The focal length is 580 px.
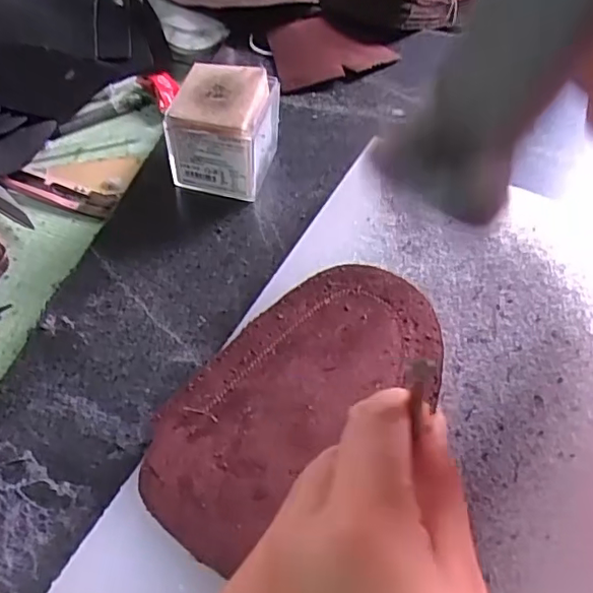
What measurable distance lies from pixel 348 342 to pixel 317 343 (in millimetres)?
15

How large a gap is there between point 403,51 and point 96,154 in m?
0.250

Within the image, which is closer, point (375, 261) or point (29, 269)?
point (375, 261)

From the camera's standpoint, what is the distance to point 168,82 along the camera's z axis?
0.441 metres

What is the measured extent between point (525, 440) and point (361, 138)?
0.770 feet

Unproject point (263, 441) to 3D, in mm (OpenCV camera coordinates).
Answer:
(-14, 60, 241)

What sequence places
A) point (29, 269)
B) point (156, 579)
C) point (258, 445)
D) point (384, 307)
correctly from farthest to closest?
1. point (29, 269)
2. point (384, 307)
3. point (258, 445)
4. point (156, 579)

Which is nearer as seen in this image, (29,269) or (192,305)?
(192,305)

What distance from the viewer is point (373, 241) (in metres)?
0.314

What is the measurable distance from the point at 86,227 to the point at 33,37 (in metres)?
0.195

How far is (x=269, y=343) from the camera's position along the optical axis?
270mm

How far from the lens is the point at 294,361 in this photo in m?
0.264

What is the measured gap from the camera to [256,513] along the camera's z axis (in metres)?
0.223

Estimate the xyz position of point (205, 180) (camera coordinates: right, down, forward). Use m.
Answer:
(-0.056, -0.072, 0.360)

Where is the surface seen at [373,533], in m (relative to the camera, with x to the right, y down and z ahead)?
(0.018, 0.057, 0.140)

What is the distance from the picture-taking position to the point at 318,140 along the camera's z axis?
40.3 cm

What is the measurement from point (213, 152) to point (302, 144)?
81 millimetres

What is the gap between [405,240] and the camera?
0.315 meters

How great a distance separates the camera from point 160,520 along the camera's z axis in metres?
0.221

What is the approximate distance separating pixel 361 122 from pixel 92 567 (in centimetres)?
32.7

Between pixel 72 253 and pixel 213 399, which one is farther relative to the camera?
pixel 72 253

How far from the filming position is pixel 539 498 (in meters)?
0.239

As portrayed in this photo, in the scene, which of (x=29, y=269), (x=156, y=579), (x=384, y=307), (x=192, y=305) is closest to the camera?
(x=156, y=579)
